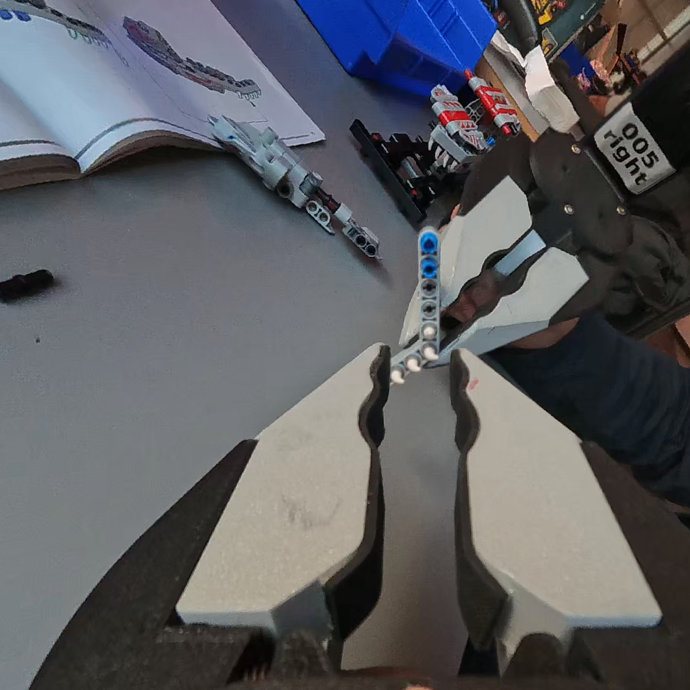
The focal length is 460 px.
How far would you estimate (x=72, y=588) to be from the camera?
4.96 inches

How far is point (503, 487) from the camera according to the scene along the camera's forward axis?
7.7 cm

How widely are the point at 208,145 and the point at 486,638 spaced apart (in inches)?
9.56

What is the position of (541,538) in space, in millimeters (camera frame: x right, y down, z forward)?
(32, 31, 67)

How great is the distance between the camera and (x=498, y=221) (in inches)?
8.13

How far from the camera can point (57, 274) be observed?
0.175 metres

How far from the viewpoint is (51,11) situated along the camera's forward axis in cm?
21.3

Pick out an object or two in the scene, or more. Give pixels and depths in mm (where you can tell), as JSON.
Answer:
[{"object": "black-red assembly", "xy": [426, 154]}, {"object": "beam", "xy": [427, 297], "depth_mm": 167}]

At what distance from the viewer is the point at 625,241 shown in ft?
0.750

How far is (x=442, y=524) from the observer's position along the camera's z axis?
21.3cm

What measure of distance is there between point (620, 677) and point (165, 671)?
2.22 inches

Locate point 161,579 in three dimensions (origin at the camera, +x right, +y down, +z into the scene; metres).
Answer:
(-0.026, 0.035, 0.070)

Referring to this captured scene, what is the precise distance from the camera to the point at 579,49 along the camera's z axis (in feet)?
7.935
